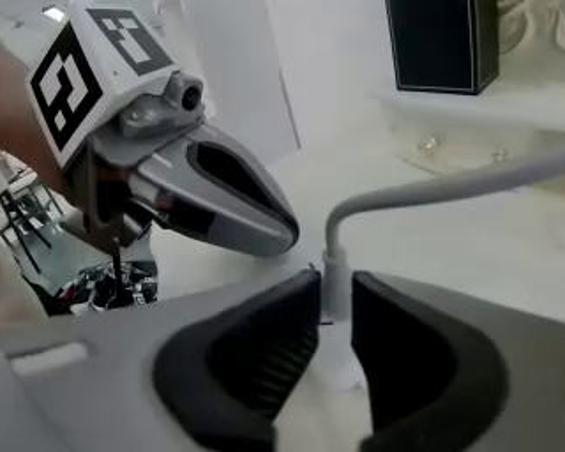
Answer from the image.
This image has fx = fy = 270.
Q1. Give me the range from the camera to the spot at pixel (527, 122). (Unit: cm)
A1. About 13.4 centimeters.

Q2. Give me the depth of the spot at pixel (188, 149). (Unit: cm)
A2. Approximately 17.1 centimeters.

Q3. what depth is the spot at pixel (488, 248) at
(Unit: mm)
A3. Maybe 176 millimeters.

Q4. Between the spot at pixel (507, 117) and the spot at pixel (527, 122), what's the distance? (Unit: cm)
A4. I'd say 1.6 centimeters.

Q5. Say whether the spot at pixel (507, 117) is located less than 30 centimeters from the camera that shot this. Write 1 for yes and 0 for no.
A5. 1

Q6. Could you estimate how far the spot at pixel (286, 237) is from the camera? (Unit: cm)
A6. The depth is 17.2 centimeters.

